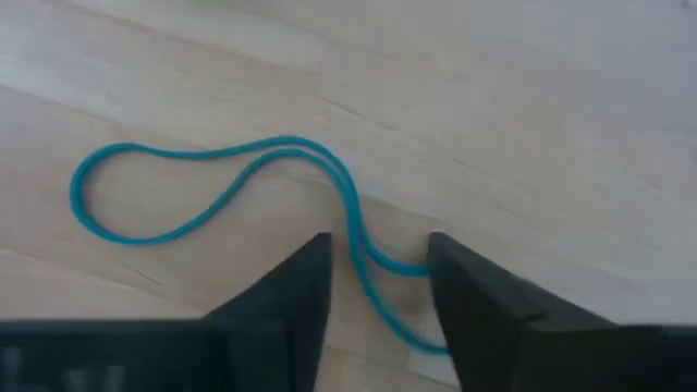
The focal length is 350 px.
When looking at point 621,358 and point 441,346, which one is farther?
point 441,346

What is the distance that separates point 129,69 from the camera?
96 mm

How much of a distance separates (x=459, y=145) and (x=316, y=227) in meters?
0.04

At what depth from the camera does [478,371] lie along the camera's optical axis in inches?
2.97

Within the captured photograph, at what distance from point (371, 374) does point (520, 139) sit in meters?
0.08

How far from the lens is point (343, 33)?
9.9 cm

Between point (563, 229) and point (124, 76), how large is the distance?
0.414ft

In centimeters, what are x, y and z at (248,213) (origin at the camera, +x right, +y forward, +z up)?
(-2.6, 9.5, -0.5)

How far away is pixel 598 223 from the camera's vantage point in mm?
97

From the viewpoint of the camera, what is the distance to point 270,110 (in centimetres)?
9.7

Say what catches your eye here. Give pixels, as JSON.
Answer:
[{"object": "blue rubber band", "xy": [219, 185]}]

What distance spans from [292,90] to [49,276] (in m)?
0.08

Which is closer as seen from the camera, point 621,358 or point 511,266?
point 621,358

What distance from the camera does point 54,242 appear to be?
0.301 feet

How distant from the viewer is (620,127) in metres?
0.10

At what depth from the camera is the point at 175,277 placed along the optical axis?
0.09m

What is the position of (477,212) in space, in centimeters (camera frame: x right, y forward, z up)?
(3.6, 9.8, -0.5)
